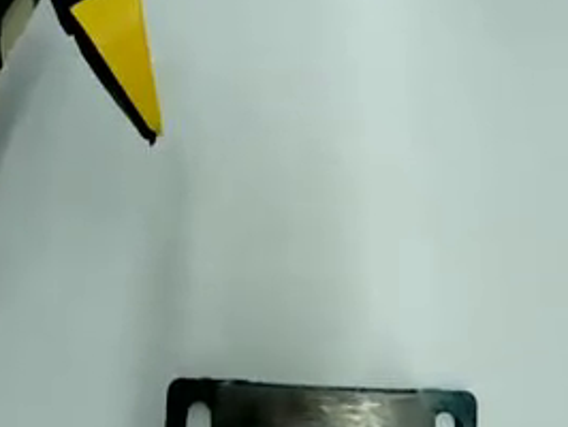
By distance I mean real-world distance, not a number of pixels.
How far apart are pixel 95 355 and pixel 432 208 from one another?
18.1 centimetres

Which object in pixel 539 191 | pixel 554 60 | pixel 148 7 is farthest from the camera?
pixel 148 7

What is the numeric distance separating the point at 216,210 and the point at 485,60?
0.193 m

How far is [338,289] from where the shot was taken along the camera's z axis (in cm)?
20.5

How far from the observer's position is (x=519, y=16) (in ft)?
0.923

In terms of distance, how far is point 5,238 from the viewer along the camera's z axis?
22.6 centimetres

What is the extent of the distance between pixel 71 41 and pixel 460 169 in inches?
10.77

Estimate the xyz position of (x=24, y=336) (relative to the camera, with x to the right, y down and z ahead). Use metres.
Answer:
(-0.136, 0.059, 0.202)

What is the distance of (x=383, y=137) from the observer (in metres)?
0.238

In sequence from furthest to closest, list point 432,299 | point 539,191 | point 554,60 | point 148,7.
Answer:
point 148,7, point 554,60, point 539,191, point 432,299

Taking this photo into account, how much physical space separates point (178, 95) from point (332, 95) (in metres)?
0.089

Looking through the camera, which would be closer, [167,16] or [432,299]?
[432,299]

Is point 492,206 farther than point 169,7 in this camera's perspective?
No

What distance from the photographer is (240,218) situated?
222mm

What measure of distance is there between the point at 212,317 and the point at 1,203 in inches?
6.00

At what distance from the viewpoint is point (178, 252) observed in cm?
21.6

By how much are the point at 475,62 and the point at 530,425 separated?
21.5 cm

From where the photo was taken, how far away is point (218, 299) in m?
0.205

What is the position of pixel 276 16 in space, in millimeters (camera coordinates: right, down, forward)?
(-7, -132, 282)

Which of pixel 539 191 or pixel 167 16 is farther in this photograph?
pixel 167 16

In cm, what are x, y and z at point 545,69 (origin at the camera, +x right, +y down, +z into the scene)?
(17.2, -10.3, 25.9)

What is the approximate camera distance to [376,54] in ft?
0.864

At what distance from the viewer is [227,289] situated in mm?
207
